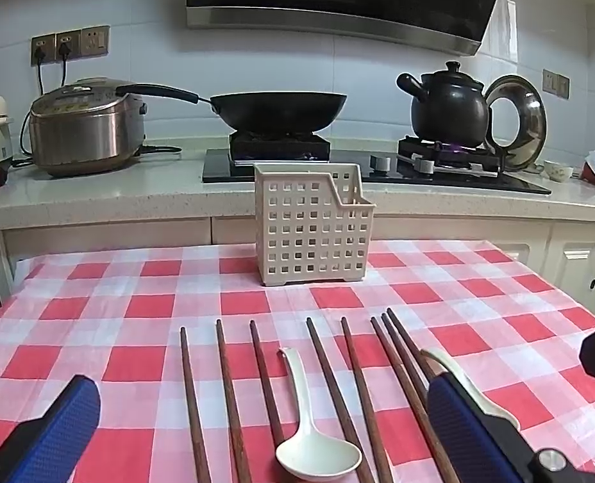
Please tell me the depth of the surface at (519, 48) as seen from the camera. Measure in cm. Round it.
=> Maybe 123 cm.
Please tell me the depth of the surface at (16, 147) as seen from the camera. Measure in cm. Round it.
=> Maybe 100 cm.
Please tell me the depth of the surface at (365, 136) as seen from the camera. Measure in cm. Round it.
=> Maybe 124 cm.
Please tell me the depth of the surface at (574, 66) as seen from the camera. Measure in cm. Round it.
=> Maybe 130 cm.
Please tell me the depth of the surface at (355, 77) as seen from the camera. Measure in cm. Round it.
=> Maybe 117 cm.
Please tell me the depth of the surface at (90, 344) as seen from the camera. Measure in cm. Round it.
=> Maybe 36 cm.
